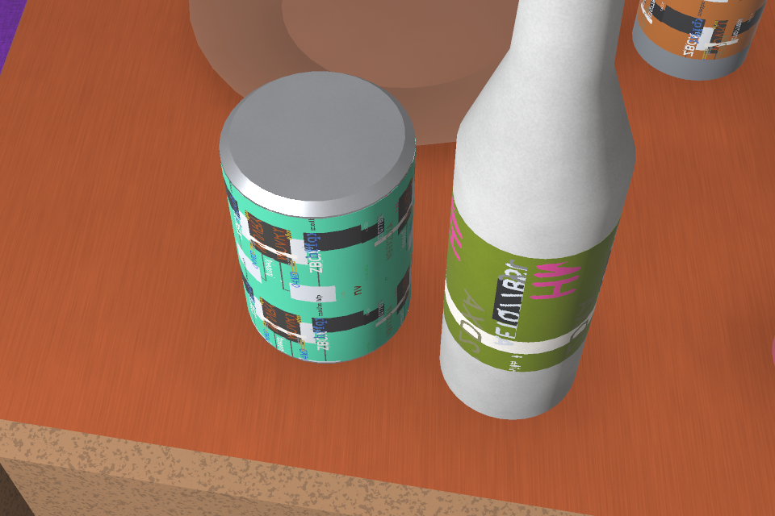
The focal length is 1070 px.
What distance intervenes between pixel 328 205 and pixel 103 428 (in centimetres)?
15.0

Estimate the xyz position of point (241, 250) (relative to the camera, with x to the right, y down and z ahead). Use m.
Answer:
(-0.058, -0.003, 0.429)

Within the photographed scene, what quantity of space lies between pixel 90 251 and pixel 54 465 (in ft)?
0.687

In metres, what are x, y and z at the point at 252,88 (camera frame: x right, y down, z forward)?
(-0.069, -0.087, 0.551)

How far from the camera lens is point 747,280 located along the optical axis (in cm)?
49.6

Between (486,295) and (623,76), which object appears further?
(623,76)

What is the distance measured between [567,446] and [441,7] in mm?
272

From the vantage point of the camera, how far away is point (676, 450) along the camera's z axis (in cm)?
44.6

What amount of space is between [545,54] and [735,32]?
0.280 metres

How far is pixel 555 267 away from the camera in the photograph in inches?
14.38

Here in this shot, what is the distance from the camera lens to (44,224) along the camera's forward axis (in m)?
0.515

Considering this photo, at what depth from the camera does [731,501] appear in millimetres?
432

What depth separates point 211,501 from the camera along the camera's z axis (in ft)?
1.024

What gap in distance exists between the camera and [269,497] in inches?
12.01

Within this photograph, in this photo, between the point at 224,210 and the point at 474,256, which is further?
the point at 224,210

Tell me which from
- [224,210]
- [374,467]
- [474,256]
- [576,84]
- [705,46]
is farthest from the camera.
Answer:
[705,46]

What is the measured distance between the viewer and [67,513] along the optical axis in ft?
1.119
